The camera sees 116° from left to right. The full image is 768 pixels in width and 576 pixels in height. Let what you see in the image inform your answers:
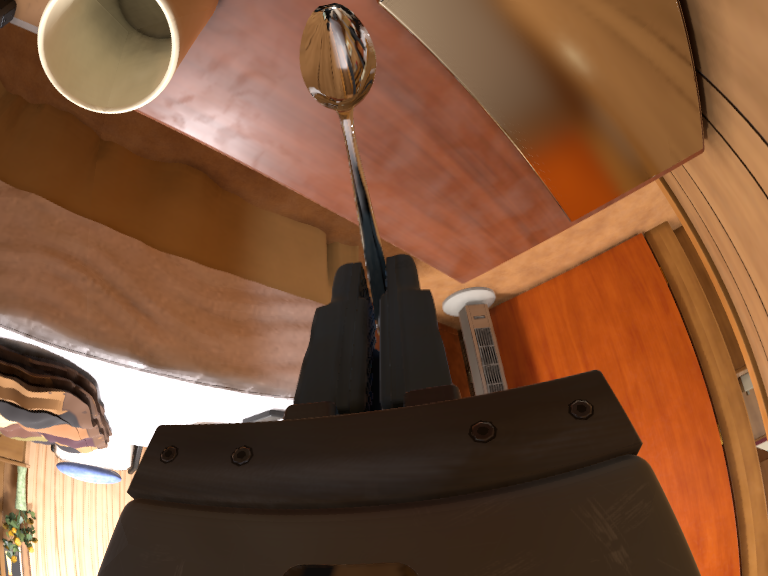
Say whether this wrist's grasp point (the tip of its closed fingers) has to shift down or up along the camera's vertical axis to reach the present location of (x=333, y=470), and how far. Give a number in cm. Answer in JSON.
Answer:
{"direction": "down", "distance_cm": 3.0}

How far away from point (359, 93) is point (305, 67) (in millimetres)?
24

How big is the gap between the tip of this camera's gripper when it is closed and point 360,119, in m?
0.191

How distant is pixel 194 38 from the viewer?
15.4 centimetres

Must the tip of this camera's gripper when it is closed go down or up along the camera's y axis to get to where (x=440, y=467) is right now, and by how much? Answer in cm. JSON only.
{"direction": "down", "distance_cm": 2.8}

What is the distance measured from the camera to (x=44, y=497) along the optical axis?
1.541 metres

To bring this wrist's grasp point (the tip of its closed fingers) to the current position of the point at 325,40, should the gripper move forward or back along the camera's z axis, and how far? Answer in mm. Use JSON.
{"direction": "back", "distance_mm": 29}

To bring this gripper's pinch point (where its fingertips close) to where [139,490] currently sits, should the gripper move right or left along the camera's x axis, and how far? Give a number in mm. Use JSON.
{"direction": "left", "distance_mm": 46}

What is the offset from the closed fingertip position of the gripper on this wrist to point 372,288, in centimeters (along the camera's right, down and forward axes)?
(-0.3, 0.0, 0.1)

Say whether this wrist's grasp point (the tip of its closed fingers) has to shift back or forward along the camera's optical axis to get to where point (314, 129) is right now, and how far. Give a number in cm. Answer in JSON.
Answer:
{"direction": "forward", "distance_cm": 13.5}

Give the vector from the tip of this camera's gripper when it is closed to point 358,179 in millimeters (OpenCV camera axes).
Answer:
(-8, -40, -20)

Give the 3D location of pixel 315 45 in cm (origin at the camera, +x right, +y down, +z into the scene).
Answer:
(-2.6, -9.4, 12.4)

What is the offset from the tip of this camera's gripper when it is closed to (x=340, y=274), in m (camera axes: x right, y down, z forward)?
(-0.015, -0.005, -0.015)

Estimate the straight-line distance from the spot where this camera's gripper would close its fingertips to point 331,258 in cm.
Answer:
118.7

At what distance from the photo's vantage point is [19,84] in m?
0.566

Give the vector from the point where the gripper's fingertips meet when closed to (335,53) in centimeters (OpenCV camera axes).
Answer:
(-1.7, -9.2, -2.6)

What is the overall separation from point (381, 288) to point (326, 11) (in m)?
0.114

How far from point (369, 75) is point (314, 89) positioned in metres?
0.021

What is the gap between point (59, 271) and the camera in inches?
21.42

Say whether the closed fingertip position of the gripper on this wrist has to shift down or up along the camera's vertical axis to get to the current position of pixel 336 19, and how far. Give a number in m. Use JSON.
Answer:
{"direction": "up", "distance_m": 0.104}
